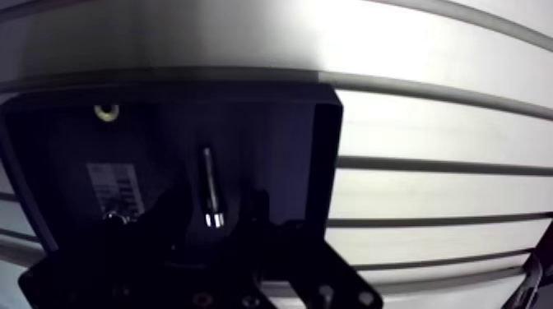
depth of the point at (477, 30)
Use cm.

Maybe 14.2 cm.

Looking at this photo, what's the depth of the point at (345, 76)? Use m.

About 0.163 m.

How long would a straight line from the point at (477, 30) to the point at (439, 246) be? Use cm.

17.3 cm

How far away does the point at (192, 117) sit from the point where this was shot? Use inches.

I'd say 6.5 in.

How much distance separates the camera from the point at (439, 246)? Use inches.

Somewhere near 9.1 in.

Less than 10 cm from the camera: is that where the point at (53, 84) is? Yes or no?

No.

